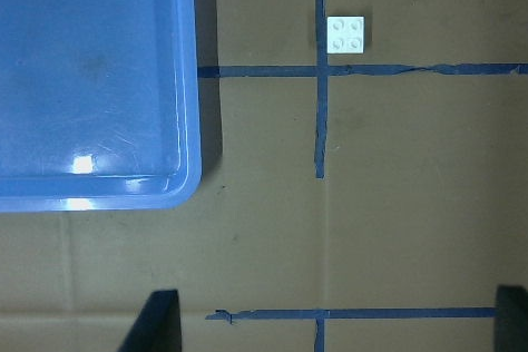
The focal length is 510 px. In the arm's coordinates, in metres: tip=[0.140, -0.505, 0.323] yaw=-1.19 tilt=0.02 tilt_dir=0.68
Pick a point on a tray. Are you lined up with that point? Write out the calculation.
Tray: pixel (61, 58)
Going straight down, the gripper lands at: (312, 147)
Gap right in the picture ≈ -0.230 m
Gap up in the picture ≈ 0.087 m
Picture right, in the arm's axes = (cos(yaw), sin(yaw)) = (cos(-1.19), sin(-1.19)) = (0.372, -0.928)
Picture up, in the arm's axes = (-sin(yaw), cos(yaw)) = (0.928, 0.372)
Move = gap right × picture right + gap up × picture up = -0.230 × (0.372, -0.928) + 0.087 × (0.928, 0.372) = (-0.005, 0.246) m
New position = tip + move = (0.140, -0.505) + (-0.005, 0.246) = (0.135, -0.259) m
Distance to move = √((-0.005)² + 0.246²) = 0.246 m
Lined up (within 0.02 m)? 0.246 ≥ 0.02, so no
